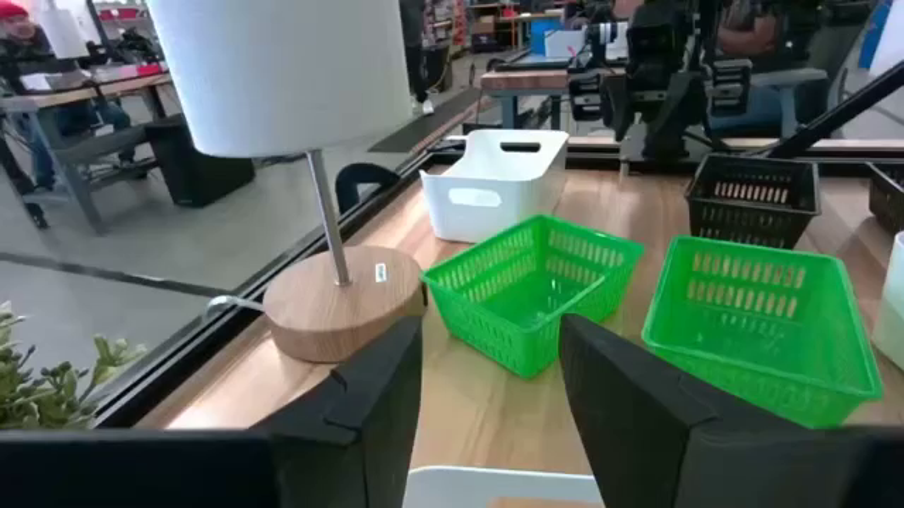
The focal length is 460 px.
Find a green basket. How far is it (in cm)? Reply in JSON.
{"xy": [551, 268], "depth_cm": 45.1}
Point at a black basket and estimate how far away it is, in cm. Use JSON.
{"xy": [770, 181], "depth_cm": 53.0}
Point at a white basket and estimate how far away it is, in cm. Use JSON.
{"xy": [500, 185], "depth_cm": 46.2}
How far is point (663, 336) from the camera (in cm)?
35.6
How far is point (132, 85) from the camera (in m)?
2.659
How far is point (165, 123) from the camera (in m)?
3.205
